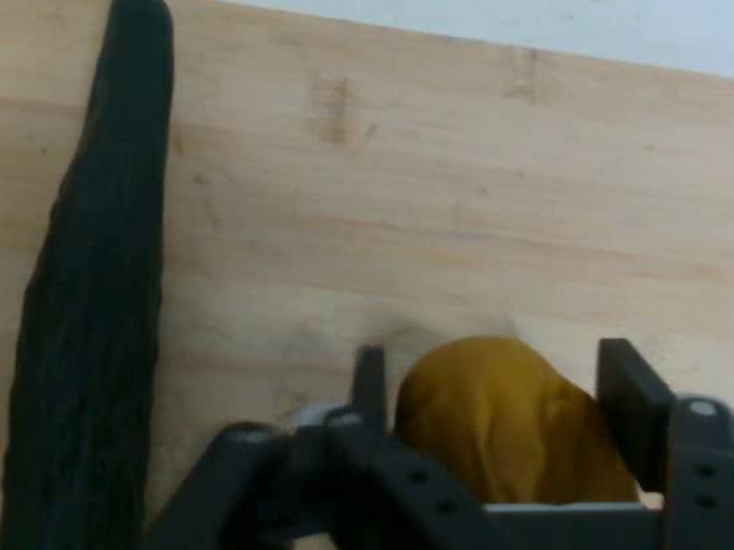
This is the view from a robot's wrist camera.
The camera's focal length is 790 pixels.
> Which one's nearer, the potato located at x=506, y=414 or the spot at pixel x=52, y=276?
The potato located at x=506, y=414.
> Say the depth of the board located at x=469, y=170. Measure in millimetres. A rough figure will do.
264 mm.
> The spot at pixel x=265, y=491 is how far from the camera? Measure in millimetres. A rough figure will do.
135 mm.
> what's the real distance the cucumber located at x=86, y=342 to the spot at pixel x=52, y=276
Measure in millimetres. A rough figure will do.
20 mm.
